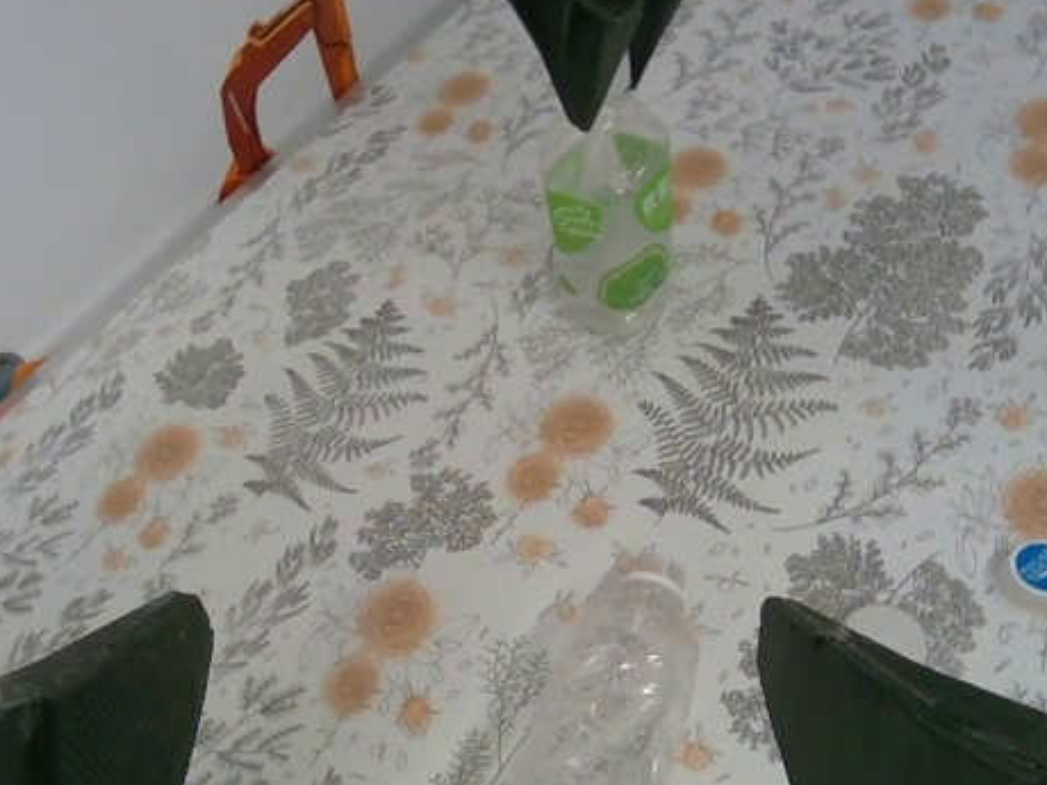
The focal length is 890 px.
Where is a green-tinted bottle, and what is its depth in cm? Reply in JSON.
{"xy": [611, 226], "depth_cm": 46.1}
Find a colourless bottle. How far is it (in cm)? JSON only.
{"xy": [606, 738], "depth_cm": 41.5}
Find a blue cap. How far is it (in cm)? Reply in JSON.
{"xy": [1043, 569], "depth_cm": 40.1}
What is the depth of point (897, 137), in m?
0.570
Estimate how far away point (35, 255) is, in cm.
60.8
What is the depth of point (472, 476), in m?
0.501
